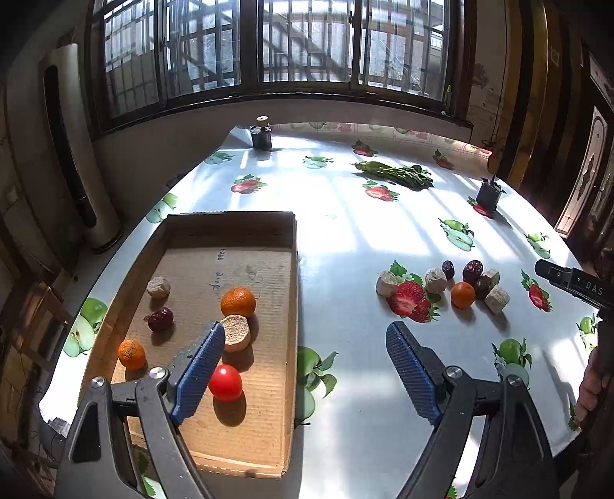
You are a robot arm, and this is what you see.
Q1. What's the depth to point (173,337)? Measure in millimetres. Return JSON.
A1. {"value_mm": 210}

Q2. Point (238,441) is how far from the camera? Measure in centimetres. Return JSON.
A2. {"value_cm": 14.4}

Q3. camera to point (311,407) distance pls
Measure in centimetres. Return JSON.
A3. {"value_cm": 17.2}

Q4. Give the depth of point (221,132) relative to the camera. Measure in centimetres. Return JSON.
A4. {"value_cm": 119.1}

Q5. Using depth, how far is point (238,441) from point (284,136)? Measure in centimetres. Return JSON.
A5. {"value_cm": 74.2}

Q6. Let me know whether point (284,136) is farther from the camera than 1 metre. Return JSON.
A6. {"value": false}

